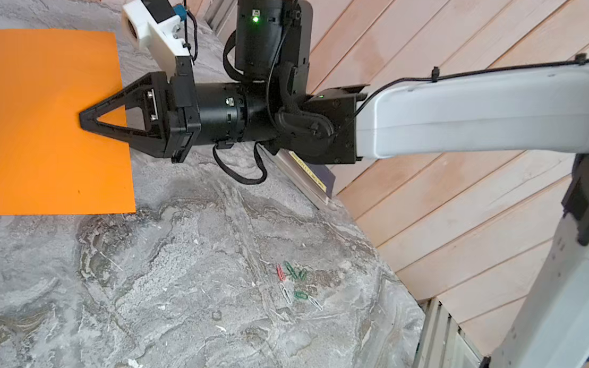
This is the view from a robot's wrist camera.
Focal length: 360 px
- depth at the orange document located at (31, 136): 296 mm
- the spot at (5, 18) vs the table located at (174, 356) farther: the spot at (5, 18)
- far object the spot at (544, 307) vs the spot at (568, 5): the spot at (568, 5)
- camera range to the spot at (214, 238): 414 mm
